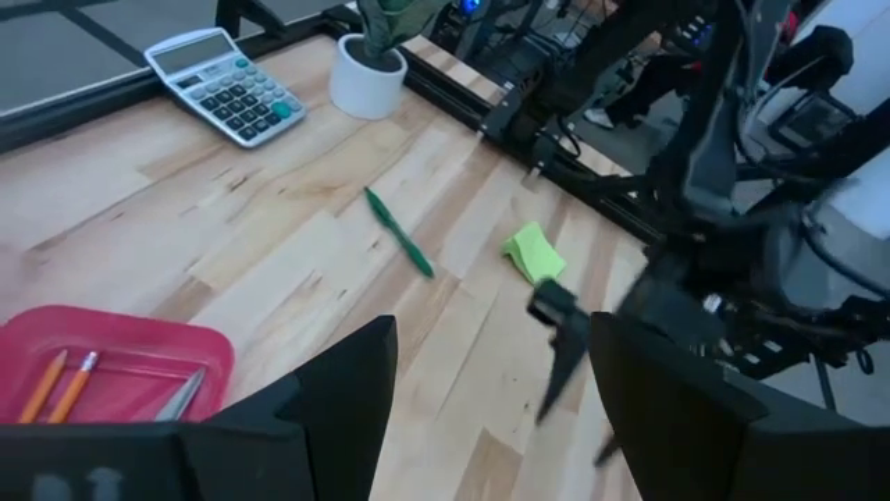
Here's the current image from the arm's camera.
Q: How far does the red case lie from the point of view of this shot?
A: 34.1 cm
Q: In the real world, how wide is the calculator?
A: 15.5 cm
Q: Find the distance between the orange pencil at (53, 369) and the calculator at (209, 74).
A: 36.7 cm
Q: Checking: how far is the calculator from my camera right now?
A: 53.1 cm
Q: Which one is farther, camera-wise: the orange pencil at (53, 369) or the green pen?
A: the green pen
